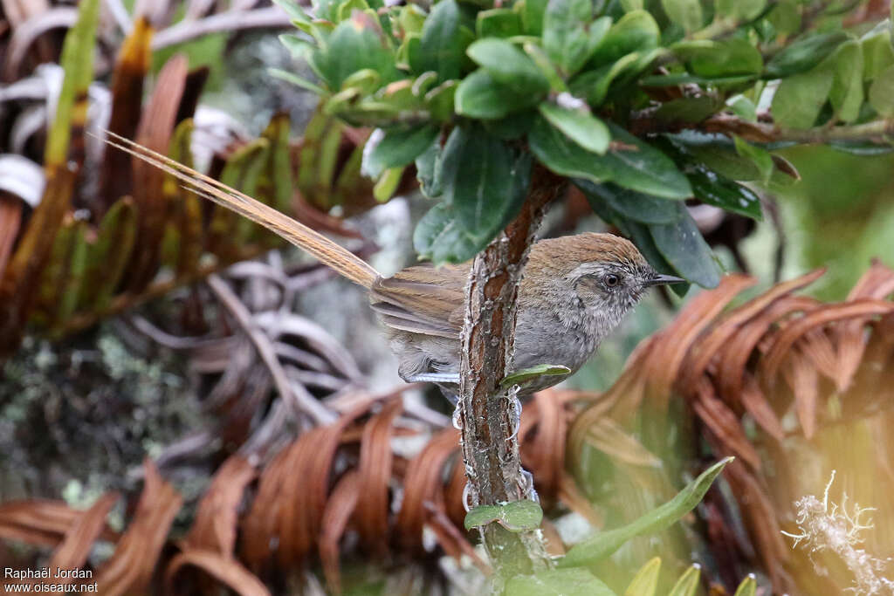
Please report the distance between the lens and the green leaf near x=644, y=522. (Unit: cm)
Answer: 37.9 centimeters.
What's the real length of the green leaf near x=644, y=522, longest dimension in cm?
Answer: 5.9 centimeters.
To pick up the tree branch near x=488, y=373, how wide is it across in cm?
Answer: 1.5 centimeters.
